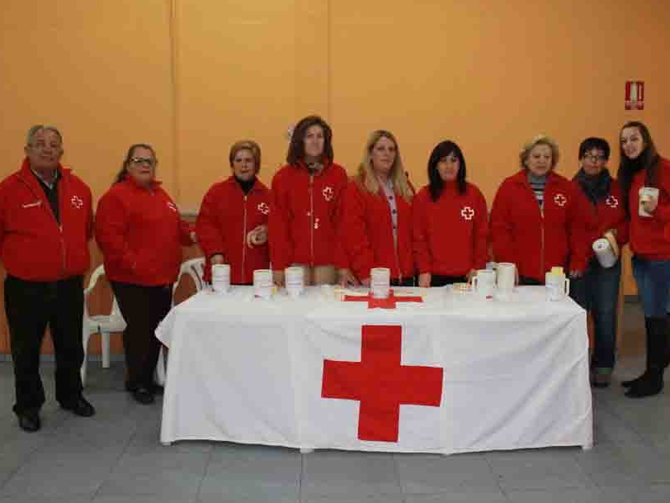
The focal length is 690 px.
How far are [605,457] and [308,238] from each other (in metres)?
1.52

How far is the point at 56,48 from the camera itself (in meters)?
5.17

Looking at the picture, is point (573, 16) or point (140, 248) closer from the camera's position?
point (140, 248)

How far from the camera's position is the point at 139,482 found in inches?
96.3

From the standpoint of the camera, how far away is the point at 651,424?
9.61 feet

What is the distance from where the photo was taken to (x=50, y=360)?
4.00 m

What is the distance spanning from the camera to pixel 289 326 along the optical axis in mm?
2552

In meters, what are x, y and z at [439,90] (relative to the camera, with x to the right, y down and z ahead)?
(0.80, -1.24, 5.26)

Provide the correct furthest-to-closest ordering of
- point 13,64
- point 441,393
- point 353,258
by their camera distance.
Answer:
point 13,64, point 353,258, point 441,393

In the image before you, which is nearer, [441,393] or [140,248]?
[441,393]

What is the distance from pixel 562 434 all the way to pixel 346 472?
84 centimetres

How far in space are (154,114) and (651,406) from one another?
154 inches

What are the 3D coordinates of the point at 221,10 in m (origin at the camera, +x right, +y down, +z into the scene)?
(-0.83, -1.78, 5.11)

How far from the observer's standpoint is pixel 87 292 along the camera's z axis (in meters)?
3.60

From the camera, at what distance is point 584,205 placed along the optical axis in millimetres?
3263

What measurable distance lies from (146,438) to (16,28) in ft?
12.1

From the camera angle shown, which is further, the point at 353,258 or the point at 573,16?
the point at 573,16

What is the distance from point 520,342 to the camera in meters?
2.53

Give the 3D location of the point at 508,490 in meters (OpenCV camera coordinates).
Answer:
(0.59, 0.81, 2.33)

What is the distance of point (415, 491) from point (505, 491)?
12.0 inches

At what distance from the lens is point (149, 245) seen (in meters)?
3.14

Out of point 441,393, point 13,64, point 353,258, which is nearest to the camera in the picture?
point 441,393

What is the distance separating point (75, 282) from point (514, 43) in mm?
3736
